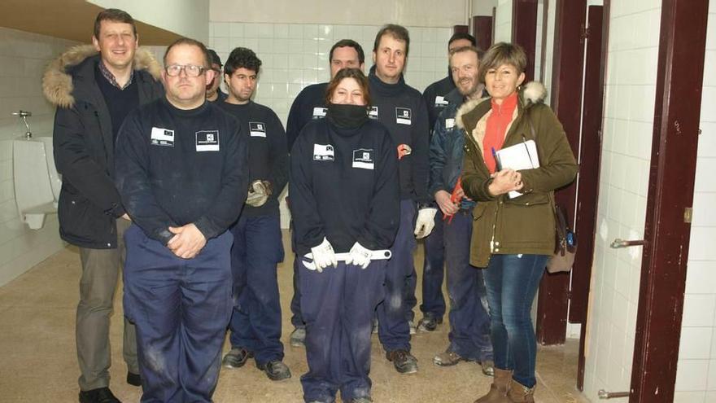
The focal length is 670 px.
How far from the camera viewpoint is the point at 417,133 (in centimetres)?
337

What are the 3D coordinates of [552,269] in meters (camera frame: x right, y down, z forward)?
(0.83, 0.29, 2.87)

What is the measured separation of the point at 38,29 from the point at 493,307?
4065 mm

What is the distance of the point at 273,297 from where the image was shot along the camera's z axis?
10.8 feet

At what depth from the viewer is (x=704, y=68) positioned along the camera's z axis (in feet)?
8.33

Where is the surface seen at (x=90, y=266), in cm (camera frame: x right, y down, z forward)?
(-110, 27, 277)

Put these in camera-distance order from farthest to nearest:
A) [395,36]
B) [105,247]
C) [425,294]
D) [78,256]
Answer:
[78,256] > [425,294] > [395,36] > [105,247]

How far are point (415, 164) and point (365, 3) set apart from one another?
3864mm

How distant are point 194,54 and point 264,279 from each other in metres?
1.17

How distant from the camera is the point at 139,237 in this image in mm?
2588

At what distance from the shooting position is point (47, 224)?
5.70 metres

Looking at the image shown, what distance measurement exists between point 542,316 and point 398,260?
39.6 inches

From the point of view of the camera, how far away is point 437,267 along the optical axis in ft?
13.0

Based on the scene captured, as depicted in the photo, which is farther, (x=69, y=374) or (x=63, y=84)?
(x=69, y=374)

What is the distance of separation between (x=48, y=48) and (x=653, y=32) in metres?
4.96

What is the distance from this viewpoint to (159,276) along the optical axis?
2.57m

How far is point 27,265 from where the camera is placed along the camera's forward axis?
17.4 ft

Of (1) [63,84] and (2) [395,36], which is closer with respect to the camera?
(1) [63,84]

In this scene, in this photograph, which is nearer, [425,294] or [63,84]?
[63,84]

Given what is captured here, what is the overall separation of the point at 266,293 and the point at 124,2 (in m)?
1.99

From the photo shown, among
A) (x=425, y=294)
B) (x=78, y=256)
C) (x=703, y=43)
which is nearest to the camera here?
(x=703, y=43)

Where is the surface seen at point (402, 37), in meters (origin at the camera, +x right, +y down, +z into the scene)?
(0.22, -0.80, 3.29)

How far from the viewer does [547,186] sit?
2604 millimetres
